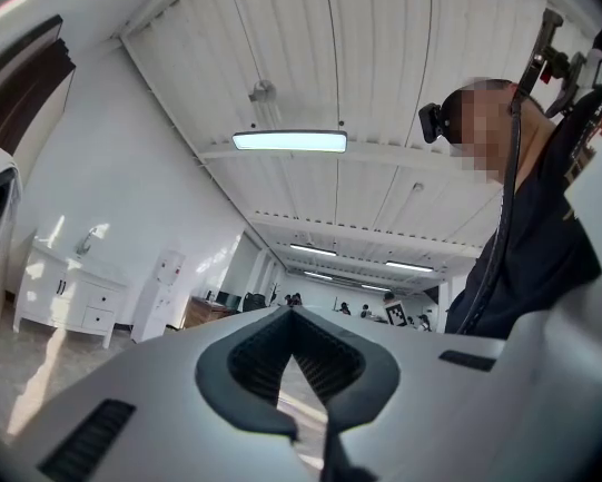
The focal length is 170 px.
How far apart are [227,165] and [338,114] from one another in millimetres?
1985

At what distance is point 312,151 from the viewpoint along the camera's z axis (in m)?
1.695

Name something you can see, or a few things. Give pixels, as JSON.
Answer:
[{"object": "cabinet", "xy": [65, 294]}]

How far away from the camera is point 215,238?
311.2 centimetres

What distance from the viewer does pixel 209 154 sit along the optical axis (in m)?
2.034

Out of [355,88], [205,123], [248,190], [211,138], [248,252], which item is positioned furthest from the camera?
[248,252]

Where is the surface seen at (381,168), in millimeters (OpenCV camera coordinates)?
(1007, -876, 1877)

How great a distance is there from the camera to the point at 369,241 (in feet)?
10.898

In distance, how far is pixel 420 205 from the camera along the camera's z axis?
7.405 feet

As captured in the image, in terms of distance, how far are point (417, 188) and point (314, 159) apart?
1461 mm

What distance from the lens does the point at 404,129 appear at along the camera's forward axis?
1343 millimetres

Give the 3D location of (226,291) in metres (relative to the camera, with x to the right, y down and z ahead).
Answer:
(-1.887, 1.318, 4.036)

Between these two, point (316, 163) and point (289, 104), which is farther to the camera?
point (316, 163)

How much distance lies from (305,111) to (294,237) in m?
3.482

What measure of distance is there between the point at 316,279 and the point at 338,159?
474.7cm

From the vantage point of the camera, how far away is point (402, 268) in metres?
4.661

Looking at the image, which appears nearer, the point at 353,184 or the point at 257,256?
the point at 353,184

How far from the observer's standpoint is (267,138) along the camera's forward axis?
1.442m
